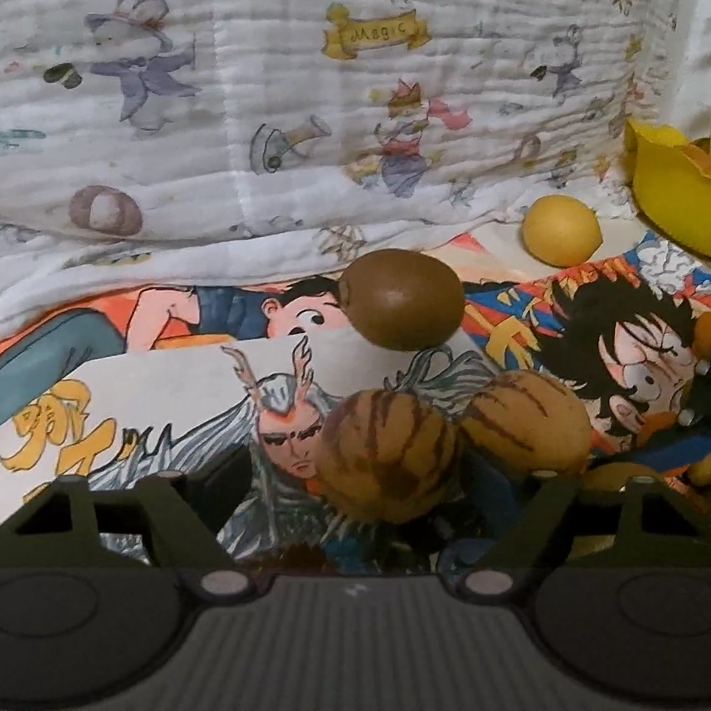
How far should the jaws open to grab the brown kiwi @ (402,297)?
6.6cm.
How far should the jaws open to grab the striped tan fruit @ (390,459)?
4.5cm.
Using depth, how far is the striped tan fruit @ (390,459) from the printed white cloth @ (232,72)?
18.5cm.
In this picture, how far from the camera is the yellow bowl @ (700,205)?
33.7cm.
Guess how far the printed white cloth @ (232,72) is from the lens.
18.2cm.
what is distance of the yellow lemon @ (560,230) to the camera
29.9cm.
